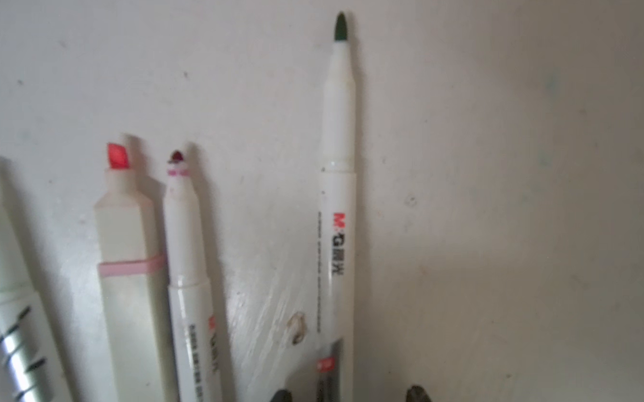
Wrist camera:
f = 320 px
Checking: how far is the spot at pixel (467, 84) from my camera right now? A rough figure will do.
Depth: 9 cm.

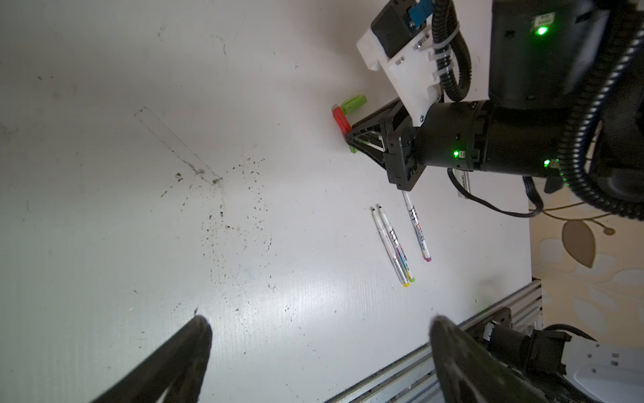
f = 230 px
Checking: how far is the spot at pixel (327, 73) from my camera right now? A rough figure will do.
Depth: 29 cm.

